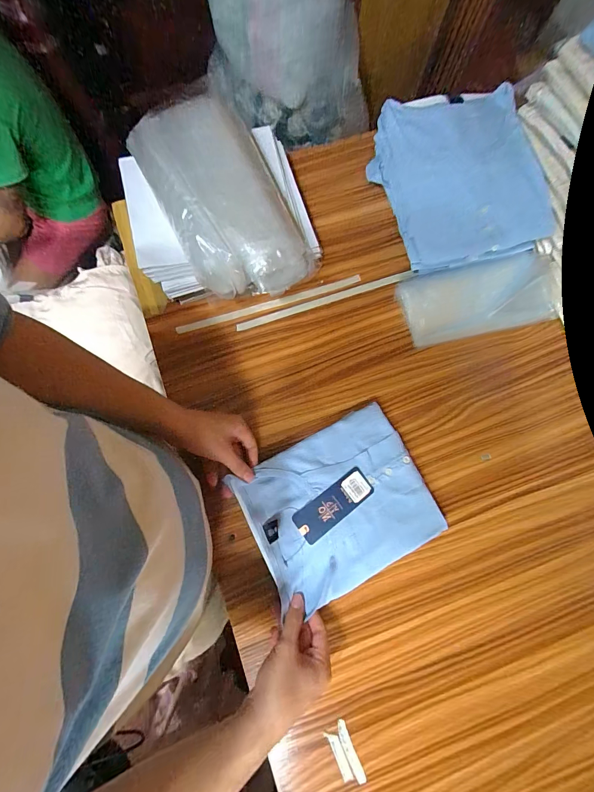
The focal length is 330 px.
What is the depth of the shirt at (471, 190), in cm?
53.9
